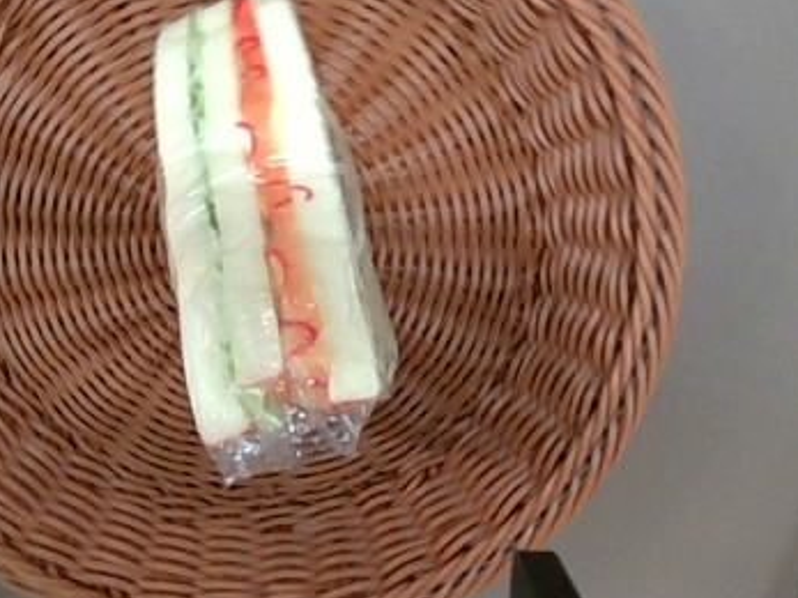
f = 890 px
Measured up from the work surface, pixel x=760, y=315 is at 0.0 cm.
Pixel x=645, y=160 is 6.1 cm above the work surface.
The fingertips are 19.0 cm off the work surface.
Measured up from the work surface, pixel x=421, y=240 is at 1.8 cm.
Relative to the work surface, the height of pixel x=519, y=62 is 2.4 cm.
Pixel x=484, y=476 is 3.5 cm above the work surface.
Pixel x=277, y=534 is 2.2 cm above the work surface.
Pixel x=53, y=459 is 1.8 cm above the work surface.
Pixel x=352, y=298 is 11.5 cm above the work surface.
